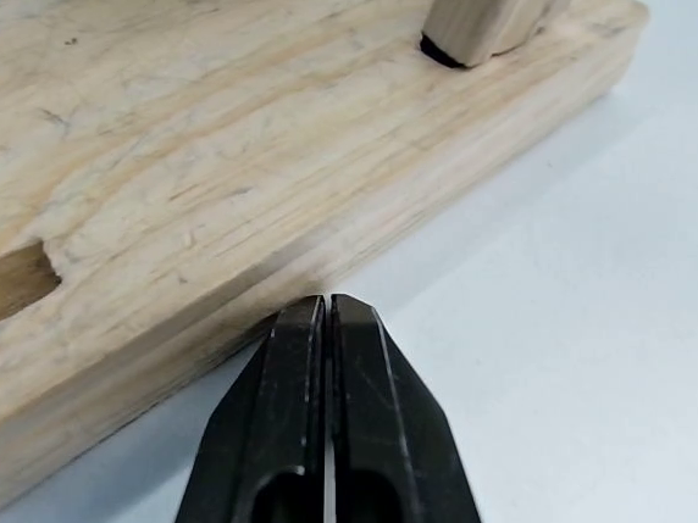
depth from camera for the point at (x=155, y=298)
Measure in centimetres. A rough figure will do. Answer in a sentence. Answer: Seen from the camera, the point at (x=155, y=298) lies at a depth of 7 centimetres.
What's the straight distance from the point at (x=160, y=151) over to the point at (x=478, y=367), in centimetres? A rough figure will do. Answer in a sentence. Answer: Between the point at (x=160, y=151) and the point at (x=478, y=367), the distance is 9 centimetres.
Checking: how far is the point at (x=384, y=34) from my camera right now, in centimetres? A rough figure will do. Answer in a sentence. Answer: The distance between the lens and the point at (x=384, y=34) is 11 centimetres.
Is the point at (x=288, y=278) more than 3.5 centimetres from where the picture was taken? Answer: yes
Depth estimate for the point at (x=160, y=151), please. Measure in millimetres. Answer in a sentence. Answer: The point at (x=160, y=151) has a depth from the camera of 85 millimetres.
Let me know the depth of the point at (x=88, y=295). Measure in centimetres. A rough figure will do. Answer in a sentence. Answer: The distance between the lens and the point at (x=88, y=295) is 7 centimetres.
